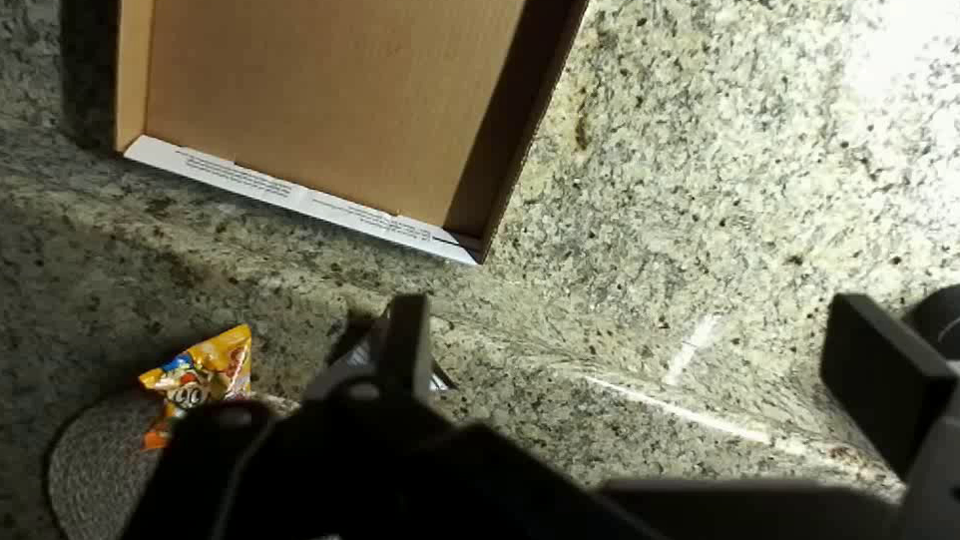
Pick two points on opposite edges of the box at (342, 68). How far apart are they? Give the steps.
Real span ≈ 34.7 cm
Opposite edges: (119, 61), (557, 76)
Span in pixels = √((557 - 119)² + (76 - 61)²) = 438 px
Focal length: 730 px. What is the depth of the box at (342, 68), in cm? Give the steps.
Distance = focal length · real span / span in pixels = 730 · 34.7 / 438 = 57.8 cm
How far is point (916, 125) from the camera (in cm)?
61.5
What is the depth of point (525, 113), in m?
0.618
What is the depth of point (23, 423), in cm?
67.8
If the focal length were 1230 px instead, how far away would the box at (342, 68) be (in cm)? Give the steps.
Distance = focal length · real span / span in pixels = 1230 · 34.7 / 438 = 97.4 cm
